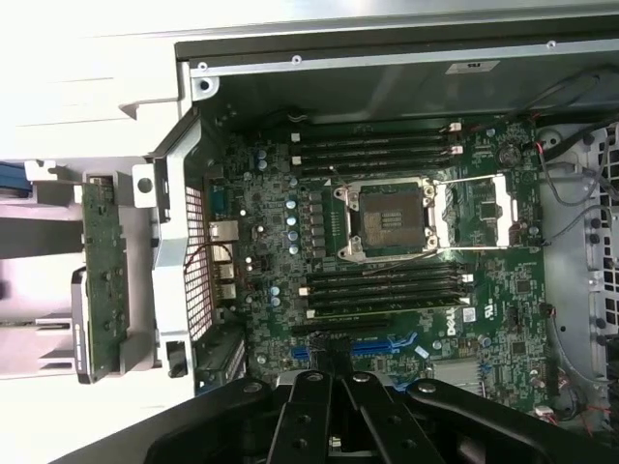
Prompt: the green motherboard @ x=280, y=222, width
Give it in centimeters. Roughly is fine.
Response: Roughly 30cm.

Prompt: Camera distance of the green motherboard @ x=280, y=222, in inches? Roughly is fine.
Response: Roughly 14in.

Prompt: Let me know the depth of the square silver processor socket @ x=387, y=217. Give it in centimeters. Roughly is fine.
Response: Roughly 35cm.

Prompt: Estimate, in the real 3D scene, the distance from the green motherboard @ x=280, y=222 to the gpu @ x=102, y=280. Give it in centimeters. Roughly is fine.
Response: Roughly 16cm.

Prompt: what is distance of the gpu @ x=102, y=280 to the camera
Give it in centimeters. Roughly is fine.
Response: Roughly 31cm.

